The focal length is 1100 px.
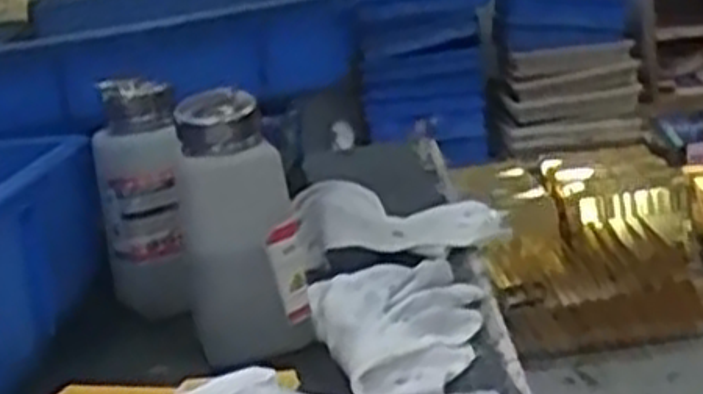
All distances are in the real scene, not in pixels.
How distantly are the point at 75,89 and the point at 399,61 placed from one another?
6.944 ft

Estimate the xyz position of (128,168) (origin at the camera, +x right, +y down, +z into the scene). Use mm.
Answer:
(-117, -15, 571)

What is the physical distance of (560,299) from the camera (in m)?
2.324

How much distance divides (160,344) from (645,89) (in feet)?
8.063

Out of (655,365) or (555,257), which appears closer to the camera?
(655,365)

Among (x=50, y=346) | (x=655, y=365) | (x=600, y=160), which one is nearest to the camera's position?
(x=50, y=346)

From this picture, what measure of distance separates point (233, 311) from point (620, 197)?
2.151 meters

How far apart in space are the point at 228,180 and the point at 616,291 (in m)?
1.894

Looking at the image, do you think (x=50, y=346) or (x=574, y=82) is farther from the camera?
(x=574, y=82)

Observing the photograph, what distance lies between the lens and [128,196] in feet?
1.877

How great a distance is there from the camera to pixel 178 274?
0.591 m

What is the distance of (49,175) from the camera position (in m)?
0.553

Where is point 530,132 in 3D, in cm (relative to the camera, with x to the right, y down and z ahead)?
(45.1, -16.3, 276.8)

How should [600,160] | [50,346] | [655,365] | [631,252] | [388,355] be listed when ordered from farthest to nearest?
1. [600,160]
2. [631,252]
3. [655,365]
4. [50,346]
5. [388,355]

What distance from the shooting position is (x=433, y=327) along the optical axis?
52.0 centimetres

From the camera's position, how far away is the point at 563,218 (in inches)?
99.55

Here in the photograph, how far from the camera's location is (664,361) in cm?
206.6

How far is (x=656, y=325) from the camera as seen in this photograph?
218.5cm

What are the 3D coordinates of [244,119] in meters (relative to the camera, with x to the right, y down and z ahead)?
(-0.049, -0.036, 0.503)

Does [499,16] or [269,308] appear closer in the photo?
[269,308]

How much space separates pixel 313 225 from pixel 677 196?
203.1 centimetres

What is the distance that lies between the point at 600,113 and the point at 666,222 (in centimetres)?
46.1

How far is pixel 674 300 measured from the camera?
2252 mm
